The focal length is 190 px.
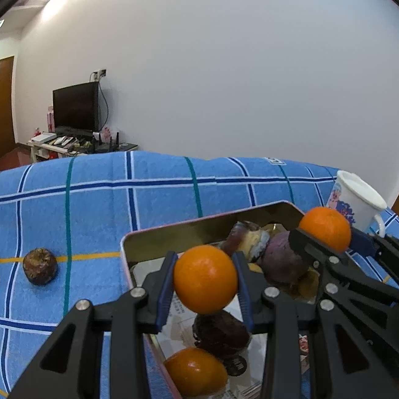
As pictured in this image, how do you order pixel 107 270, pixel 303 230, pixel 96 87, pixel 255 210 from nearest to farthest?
pixel 303 230 → pixel 107 270 → pixel 255 210 → pixel 96 87

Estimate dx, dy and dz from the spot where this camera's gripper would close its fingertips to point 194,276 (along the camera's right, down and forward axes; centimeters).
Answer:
(-0.6, -0.4, -4.0)

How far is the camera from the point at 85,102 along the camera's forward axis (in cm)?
123.2

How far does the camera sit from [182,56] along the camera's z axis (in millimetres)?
974

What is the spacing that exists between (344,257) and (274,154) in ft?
3.67

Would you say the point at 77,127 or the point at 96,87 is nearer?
the point at 96,87

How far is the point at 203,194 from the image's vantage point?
0.23 m

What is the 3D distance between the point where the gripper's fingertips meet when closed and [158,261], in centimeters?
6.6

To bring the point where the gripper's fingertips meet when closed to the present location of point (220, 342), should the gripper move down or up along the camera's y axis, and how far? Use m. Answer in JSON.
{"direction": "down", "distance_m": 0.045}

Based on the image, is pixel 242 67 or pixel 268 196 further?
pixel 242 67

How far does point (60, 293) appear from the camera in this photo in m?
0.12

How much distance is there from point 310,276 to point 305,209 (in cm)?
15.5

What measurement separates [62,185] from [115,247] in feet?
0.33

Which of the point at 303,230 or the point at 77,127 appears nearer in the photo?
the point at 303,230

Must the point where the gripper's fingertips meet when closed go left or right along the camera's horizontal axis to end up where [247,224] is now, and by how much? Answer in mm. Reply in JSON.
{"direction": "right", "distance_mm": 44}

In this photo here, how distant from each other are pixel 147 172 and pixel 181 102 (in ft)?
3.66

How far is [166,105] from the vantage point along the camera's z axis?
118.7 cm

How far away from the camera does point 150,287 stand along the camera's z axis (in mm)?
81

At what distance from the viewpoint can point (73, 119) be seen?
4.499 feet

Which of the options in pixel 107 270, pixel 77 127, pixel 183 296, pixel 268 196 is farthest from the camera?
pixel 77 127

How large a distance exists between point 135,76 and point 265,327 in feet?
5.10

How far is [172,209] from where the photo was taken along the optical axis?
8.42 inches

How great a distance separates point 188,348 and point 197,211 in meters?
0.15

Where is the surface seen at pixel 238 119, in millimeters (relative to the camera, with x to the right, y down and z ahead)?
(238, -496, 1072)

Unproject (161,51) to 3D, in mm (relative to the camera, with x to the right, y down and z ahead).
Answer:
(-274, -1036, 993)

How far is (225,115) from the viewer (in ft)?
3.57

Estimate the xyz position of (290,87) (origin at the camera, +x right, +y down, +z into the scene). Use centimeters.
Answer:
(51.7, -66.0, 85.2)
